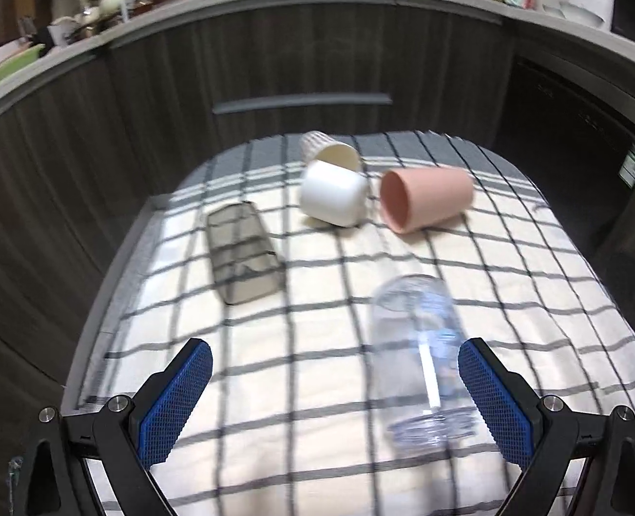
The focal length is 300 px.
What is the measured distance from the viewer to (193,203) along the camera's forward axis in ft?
1.307

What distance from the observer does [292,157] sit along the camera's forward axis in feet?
1.533

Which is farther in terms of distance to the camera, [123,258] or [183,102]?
[123,258]

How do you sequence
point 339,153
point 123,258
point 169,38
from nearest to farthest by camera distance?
1. point 339,153
2. point 169,38
3. point 123,258

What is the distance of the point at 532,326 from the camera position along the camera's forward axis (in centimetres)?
23.6

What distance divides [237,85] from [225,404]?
2.960 ft

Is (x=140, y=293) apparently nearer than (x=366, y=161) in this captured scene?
Yes

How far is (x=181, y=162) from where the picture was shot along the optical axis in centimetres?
100.6

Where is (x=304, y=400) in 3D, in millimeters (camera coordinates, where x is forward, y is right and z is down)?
(215, -11, 110)

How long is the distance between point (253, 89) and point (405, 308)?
0.882 m

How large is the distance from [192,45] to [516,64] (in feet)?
3.285

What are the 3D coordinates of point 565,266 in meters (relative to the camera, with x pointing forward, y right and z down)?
(0.281, 0.309, 0.012)

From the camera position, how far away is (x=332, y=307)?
27.5 centimetres

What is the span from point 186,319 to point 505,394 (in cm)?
27.2

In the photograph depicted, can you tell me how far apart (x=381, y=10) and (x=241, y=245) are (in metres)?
0.812

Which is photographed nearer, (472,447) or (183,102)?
(472,447)

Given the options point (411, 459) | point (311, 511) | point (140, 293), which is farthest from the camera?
point (140, 293)

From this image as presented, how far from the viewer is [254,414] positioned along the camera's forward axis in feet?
0.678

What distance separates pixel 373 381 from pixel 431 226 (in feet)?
0.670

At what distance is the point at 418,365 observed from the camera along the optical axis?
0.543 feet

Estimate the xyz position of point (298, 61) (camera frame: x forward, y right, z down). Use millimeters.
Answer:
(756, -65, -584)

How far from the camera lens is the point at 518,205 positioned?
0.364m

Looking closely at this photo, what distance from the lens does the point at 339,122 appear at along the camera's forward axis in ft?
2.990
